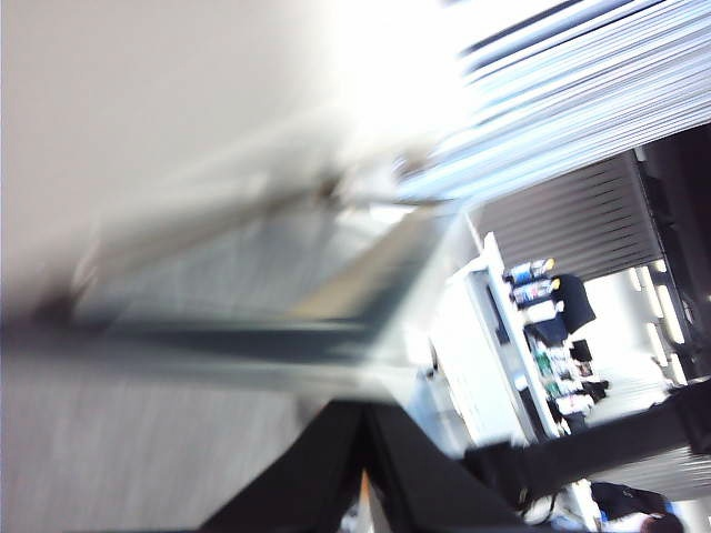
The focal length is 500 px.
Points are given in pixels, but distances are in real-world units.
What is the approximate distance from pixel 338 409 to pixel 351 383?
1.2 centimetres

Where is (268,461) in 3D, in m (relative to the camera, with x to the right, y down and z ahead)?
(-0.071, 0.144, 0.376)

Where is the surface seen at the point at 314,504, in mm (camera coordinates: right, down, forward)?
(-7, 34, 73)

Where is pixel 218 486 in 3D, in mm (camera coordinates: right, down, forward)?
(-92, 140, 321)

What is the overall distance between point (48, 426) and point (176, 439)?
8.0 centimetres

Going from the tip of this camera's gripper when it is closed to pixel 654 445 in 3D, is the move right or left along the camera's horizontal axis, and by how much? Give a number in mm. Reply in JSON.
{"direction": "right", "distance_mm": 294}

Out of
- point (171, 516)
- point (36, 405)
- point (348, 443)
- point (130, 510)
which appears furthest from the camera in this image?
point (171, 516)

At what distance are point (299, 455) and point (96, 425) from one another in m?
0.22

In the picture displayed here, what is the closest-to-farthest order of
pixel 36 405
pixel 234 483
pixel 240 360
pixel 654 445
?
pixel 240 360 < pixel 36 405 < pixel 234 483 < pixel 654 445

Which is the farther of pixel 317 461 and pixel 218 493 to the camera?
pixel 218 493

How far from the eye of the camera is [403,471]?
0.08 meters

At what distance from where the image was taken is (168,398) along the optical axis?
30.8 centimetres

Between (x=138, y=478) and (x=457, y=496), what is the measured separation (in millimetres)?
255

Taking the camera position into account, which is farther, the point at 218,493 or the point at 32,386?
the point at 218,493

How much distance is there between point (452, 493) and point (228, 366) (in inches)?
4.00

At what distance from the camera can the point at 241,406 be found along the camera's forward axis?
36.6cm

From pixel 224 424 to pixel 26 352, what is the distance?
0.14 m

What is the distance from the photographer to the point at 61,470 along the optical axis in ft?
0.77

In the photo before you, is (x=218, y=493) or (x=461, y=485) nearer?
(x=461, y=485)

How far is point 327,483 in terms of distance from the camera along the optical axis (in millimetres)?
79

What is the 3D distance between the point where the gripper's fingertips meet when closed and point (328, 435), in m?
0.03

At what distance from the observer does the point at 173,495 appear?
289 millimetres

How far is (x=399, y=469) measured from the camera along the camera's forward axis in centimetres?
7.8

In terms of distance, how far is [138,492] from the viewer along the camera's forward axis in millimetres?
269

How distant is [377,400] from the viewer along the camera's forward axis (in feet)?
0.34

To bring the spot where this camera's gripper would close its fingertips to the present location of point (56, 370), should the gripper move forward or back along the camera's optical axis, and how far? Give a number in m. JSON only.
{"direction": "forward", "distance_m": 0.126}

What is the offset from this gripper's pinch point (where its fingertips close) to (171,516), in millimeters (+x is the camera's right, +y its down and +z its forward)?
(-108, 110, 160)
